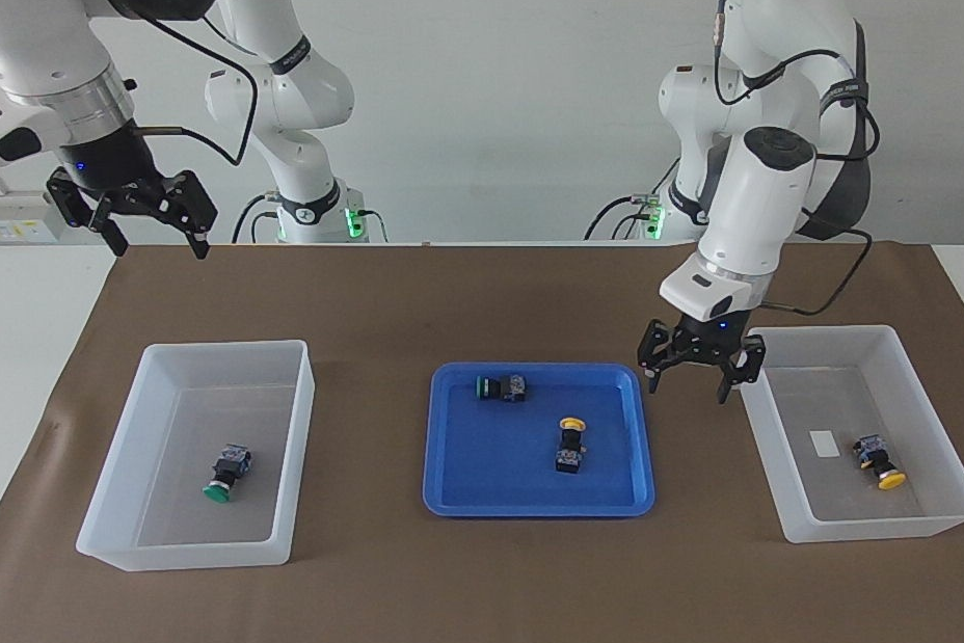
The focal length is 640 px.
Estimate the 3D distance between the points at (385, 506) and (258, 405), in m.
0.28
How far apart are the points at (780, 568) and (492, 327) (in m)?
0.59
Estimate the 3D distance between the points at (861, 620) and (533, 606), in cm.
43.6
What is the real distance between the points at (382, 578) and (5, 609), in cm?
48.4
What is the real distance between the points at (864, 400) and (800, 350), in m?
0.13
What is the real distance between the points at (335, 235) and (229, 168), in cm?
71.9
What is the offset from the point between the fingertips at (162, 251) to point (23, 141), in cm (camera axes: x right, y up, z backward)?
-1.2, 5.7, 18.7
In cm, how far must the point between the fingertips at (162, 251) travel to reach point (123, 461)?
33.5
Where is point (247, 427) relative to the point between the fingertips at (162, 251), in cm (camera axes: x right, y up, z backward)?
-2.1, -22.2, -28.1
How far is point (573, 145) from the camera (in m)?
1.82
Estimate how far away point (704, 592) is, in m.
0.86
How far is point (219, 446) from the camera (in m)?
0.96
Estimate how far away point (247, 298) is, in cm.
115.0
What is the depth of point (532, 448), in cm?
98.4
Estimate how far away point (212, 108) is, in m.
1.09
